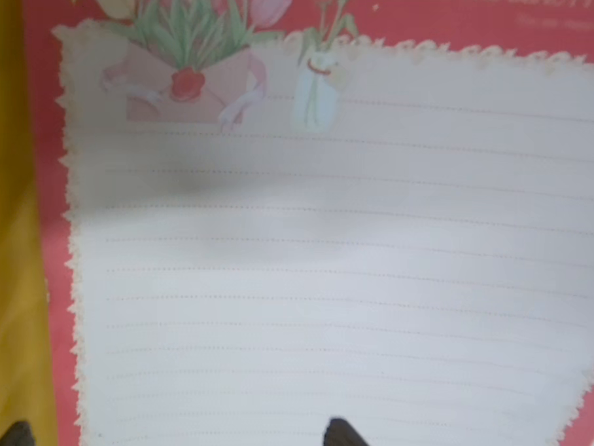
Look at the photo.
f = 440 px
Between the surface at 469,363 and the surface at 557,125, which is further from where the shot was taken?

surface at 469,363

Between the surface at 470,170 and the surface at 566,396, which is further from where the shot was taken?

surface at 566,396

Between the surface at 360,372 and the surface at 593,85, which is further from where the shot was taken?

surface at 360,372

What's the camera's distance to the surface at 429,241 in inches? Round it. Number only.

5

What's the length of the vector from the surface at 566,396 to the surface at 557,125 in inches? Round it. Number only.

3

